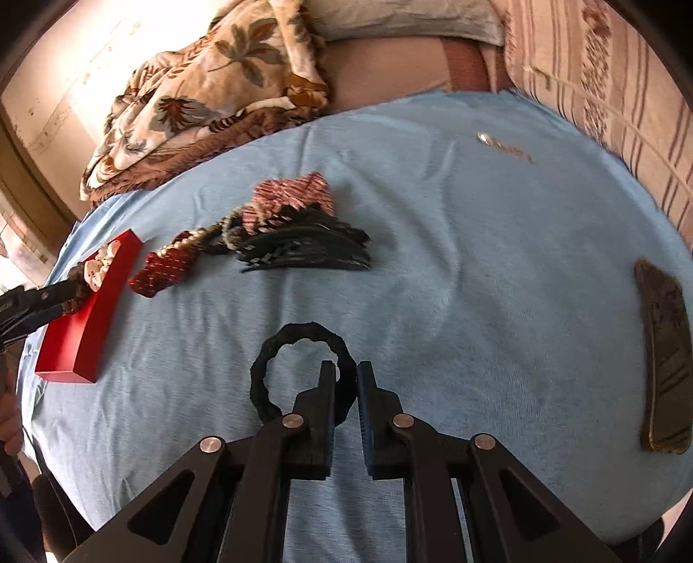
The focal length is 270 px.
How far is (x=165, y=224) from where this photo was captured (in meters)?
0.339

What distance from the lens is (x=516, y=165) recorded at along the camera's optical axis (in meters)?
0.220

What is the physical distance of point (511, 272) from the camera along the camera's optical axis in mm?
161

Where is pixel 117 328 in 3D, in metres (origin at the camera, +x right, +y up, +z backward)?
(-0.278, -0.036, -0.242)

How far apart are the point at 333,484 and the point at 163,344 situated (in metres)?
0.193

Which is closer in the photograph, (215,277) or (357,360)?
(357,360)

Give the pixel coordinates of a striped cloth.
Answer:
(607, 87)

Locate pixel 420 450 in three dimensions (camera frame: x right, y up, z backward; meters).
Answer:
(0.021, -0.040, -0.061)

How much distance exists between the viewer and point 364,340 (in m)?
0.166

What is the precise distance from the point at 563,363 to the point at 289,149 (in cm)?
41.4

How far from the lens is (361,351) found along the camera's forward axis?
0.530ft

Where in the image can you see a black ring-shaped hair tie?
(299, 336)

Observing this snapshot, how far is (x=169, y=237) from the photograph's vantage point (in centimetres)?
31.1

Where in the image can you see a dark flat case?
[665,360]

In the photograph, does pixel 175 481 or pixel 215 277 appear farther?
pixel 215 277

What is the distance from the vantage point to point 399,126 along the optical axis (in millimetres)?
315

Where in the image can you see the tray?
(78, 342)

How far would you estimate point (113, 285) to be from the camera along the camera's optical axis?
0.264 metres

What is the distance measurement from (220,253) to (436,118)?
35.1cm

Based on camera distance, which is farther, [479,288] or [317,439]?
[479,288]

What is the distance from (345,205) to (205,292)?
15.7 cm
